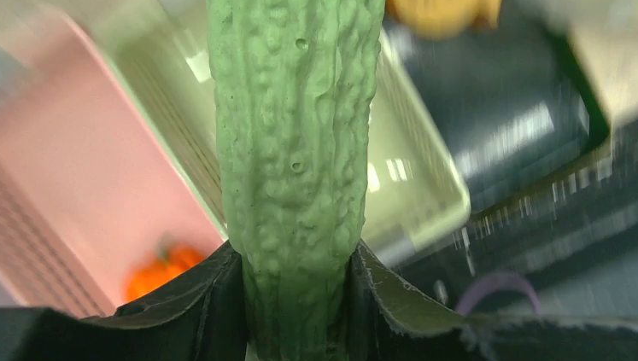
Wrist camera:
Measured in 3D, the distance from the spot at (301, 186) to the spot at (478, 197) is 14.1 inches.
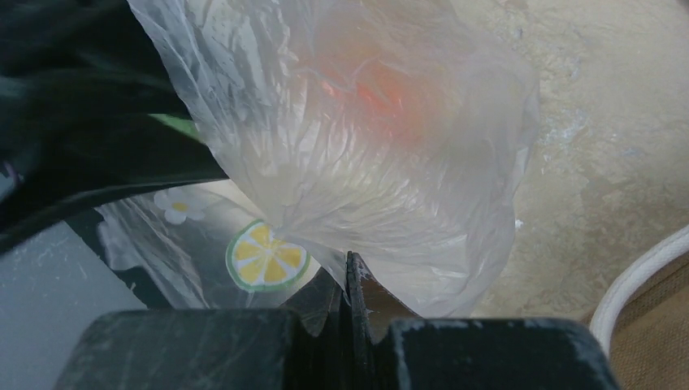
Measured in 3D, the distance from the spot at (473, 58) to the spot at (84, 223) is 19.6 inches.
